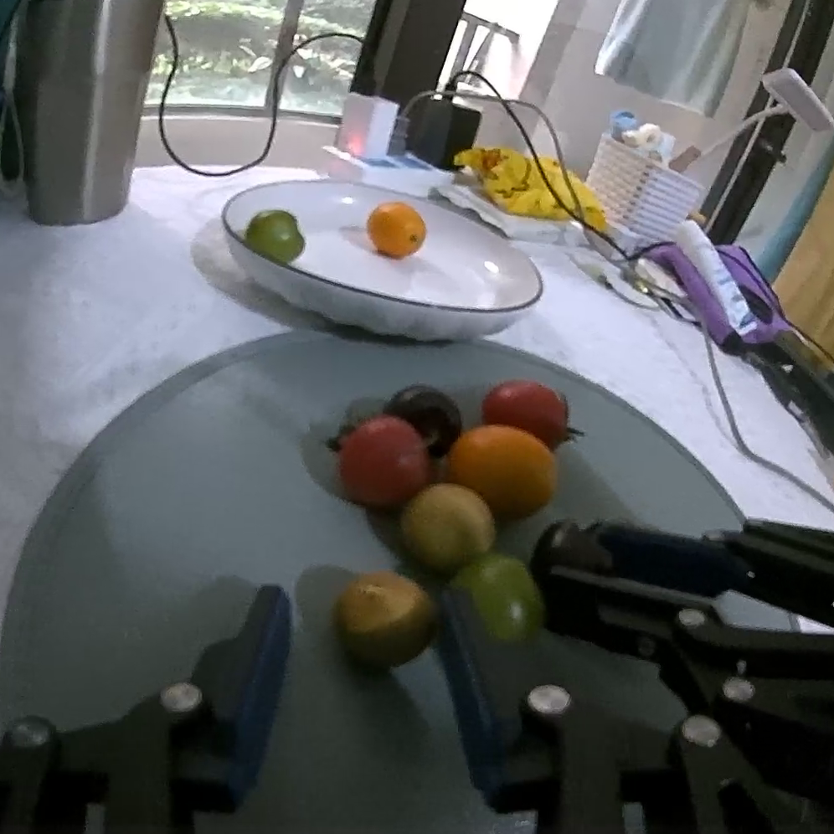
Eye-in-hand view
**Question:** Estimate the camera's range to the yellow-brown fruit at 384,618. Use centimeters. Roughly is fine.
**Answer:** 12

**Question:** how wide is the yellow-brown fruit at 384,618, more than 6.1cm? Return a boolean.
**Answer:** False

